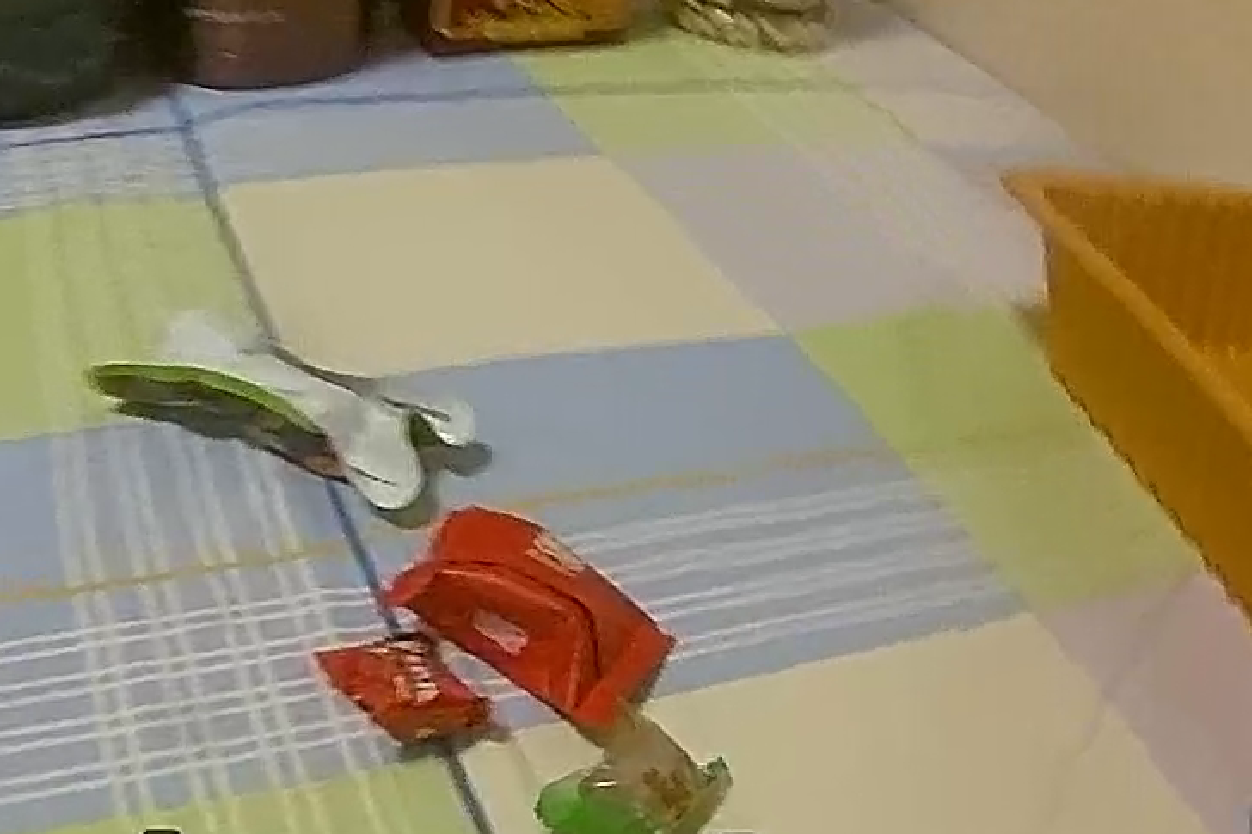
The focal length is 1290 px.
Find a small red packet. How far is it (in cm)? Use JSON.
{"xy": [399, 678], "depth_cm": 29.0}
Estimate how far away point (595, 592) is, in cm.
31.0
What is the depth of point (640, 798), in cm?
26.5
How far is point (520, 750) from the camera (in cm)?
29.7
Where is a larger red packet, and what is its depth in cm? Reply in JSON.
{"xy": [494, 585], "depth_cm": 30.2}
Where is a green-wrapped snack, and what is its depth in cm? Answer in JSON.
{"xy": [628, 810], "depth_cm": 26.5}
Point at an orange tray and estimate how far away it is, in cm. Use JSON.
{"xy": [1249, 344], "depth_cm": 45.8}
